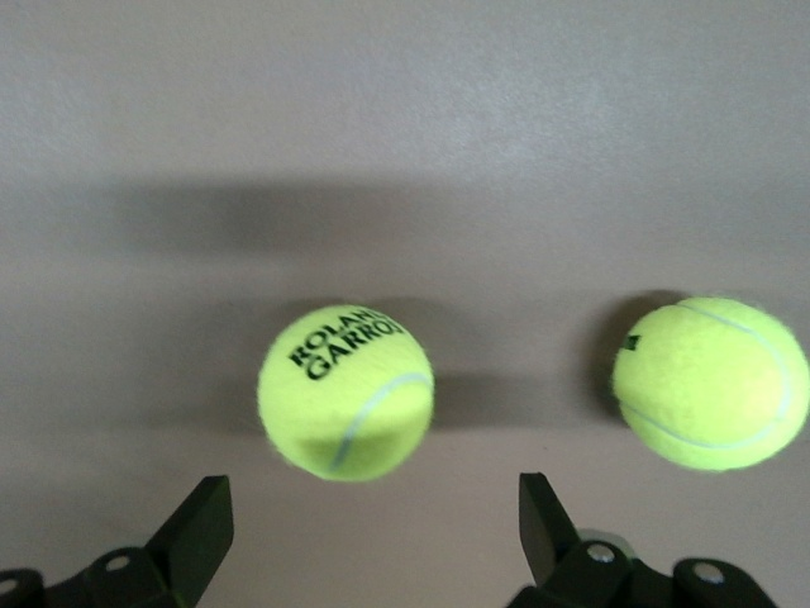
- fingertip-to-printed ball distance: 3.3 cm
